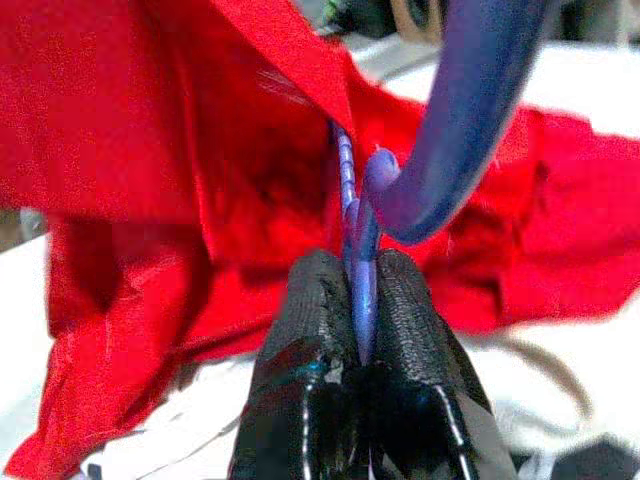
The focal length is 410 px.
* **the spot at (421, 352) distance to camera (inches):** 2.4
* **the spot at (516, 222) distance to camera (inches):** 7.3
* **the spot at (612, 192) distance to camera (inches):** 7.3
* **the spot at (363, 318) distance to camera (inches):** 2.8
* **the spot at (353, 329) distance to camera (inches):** 2.8
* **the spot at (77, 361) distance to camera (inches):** 9.1
